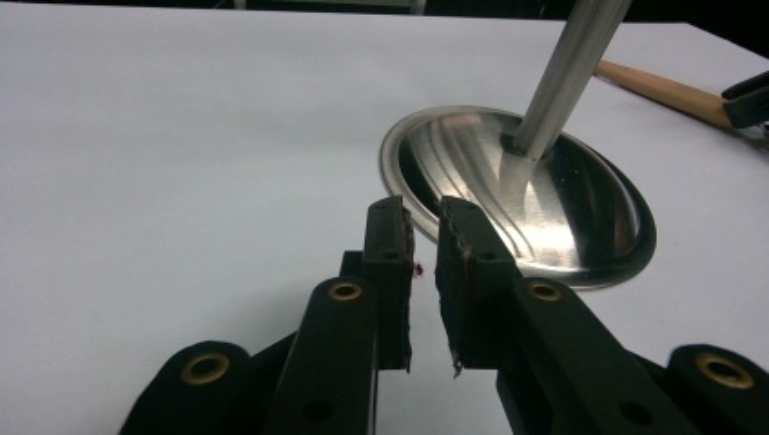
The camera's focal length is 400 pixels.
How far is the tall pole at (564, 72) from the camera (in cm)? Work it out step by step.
Physical size ≈ 1.8 cm
Endpoints: (549, 65), (586, 84)
Size in pixels = √((586 − 549)² + (84 − 65)²) = 42 px
Depth = focal length × physical size ÷ size in pixels = 400 × 1.8 ÷ 42 = 17.1 cm
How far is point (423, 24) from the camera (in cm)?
38.3
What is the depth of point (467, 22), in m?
0.409
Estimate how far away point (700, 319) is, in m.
0.163
